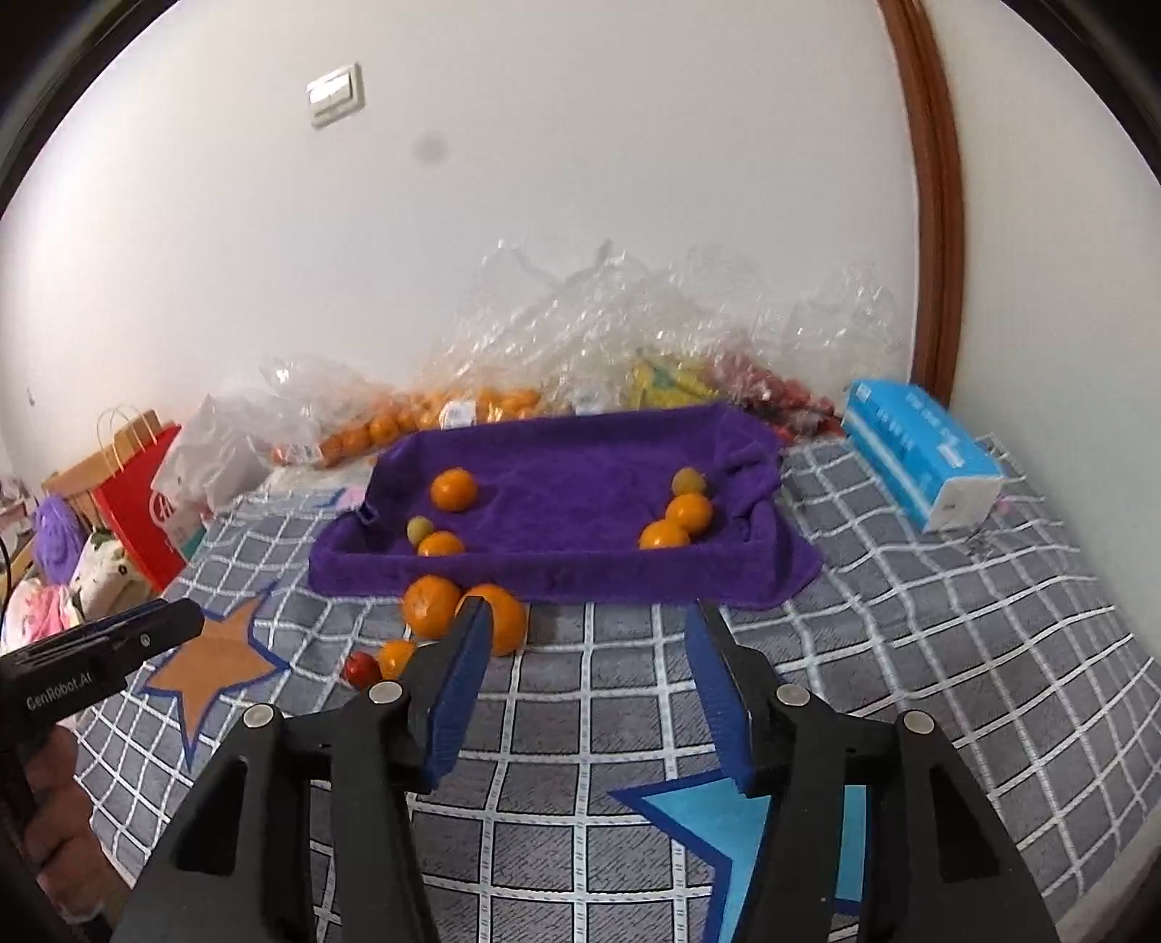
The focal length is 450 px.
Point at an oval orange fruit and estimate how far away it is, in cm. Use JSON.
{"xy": [659, 535], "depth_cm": 28.8}
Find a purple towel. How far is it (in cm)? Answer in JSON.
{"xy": [570, 492], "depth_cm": 38.9}
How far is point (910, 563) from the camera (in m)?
0.25
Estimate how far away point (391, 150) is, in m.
0.40
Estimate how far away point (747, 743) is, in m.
0.07
